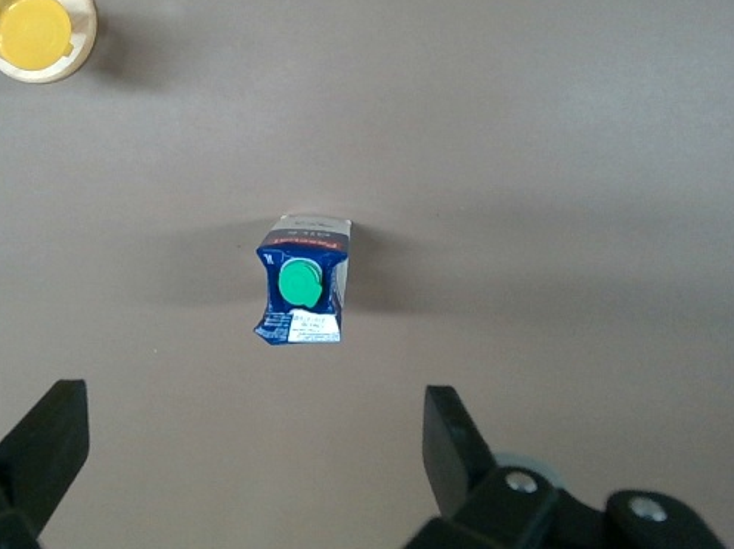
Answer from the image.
> How much is the width of the green cap at (x=299, y=276)? [inches]
1.3 in.
> What's the range from the camera to the green cap at (x=299, y=276)? [inches]
16.7 in.
